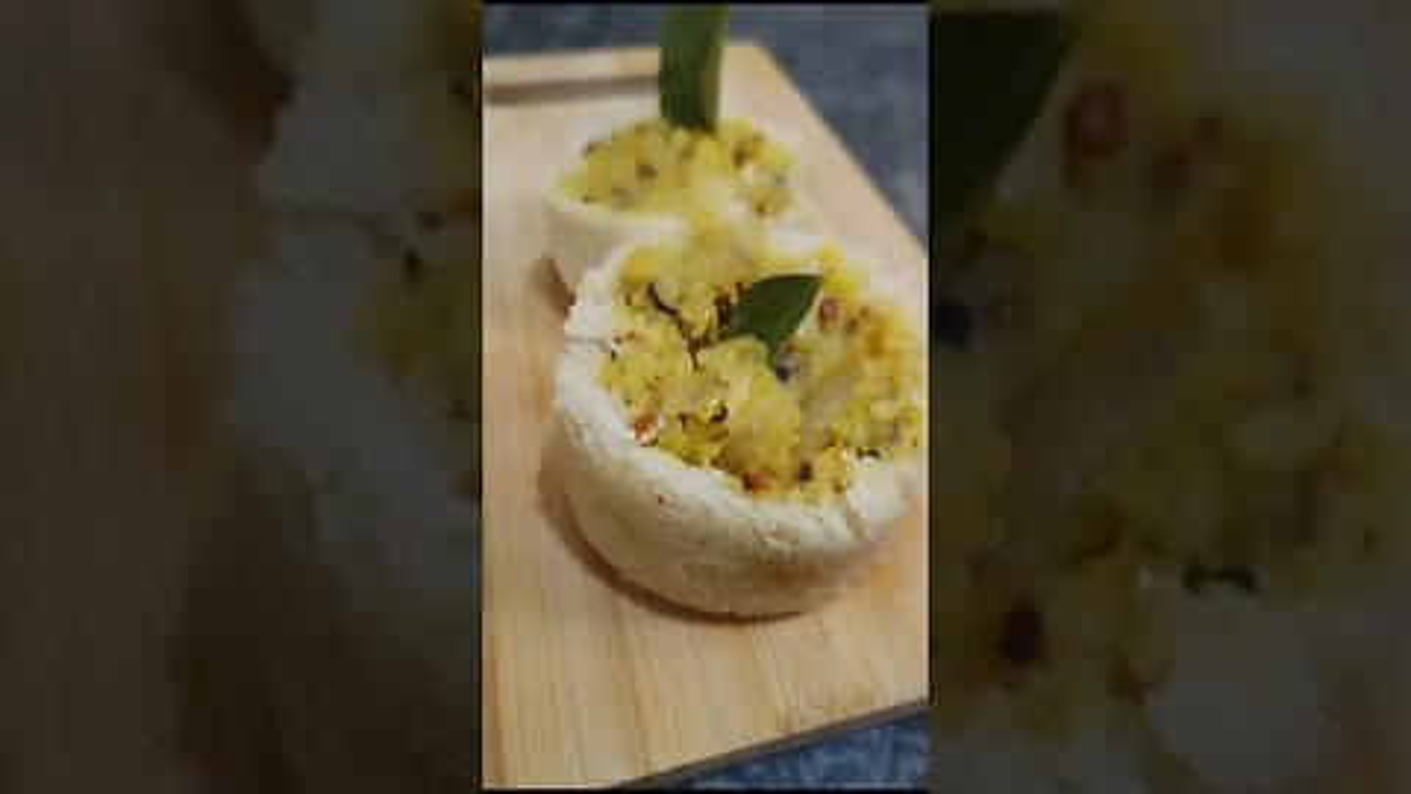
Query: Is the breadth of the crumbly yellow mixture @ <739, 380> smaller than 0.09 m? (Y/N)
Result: Y.
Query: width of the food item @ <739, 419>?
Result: About 0.07 m.
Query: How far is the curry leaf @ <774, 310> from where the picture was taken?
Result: About 0.52 m.
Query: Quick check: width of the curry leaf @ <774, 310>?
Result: About 0.01 m.
